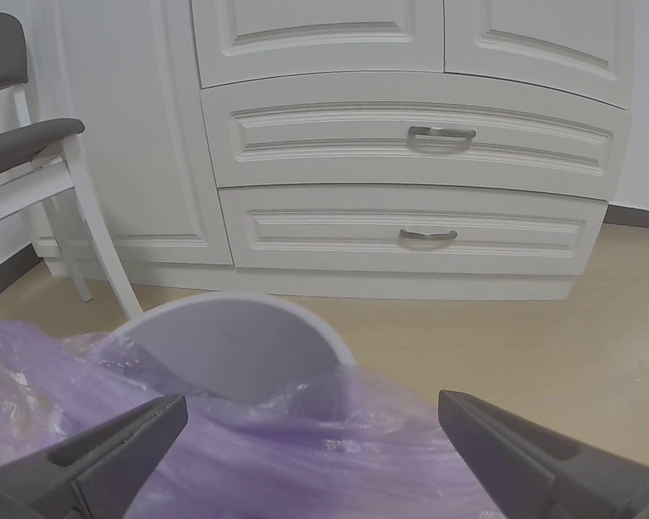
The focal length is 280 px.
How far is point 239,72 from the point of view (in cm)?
38.5

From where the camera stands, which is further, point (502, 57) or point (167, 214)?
point (167, 214)

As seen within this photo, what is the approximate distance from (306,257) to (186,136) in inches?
13.09

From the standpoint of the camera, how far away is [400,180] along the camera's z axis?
0.451 m

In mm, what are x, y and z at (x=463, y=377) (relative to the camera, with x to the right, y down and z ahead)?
(239, 200, 423)

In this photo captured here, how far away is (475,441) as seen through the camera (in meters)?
0.070

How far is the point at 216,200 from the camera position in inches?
20.22

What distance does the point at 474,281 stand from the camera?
1.819 ft

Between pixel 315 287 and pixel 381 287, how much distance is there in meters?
0.142

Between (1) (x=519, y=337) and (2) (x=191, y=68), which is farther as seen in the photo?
(1) (x=519, y=337)

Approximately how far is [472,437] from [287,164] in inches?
18.03

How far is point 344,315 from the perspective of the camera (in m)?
0.573

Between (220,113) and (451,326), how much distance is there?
591 mm

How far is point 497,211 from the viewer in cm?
46.2

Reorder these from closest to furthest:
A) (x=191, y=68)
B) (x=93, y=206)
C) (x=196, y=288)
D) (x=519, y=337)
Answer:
(x=93, y=206)
(x=191, y=68)
(x=519, y=337)
(x=196, y=288)

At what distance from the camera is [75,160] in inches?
11.00

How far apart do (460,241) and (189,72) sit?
0.582 metres

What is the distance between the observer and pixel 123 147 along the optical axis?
465 mm

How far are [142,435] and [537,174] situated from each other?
0.586 metres

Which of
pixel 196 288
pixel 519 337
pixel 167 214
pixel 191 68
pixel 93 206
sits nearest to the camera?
pixel 93 206

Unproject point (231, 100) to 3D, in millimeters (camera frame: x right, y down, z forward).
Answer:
(-153, -267, 407)

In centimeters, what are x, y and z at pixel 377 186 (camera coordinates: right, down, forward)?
(9.3, -12.6, 46.7)

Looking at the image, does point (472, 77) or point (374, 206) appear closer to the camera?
point (472, 77)
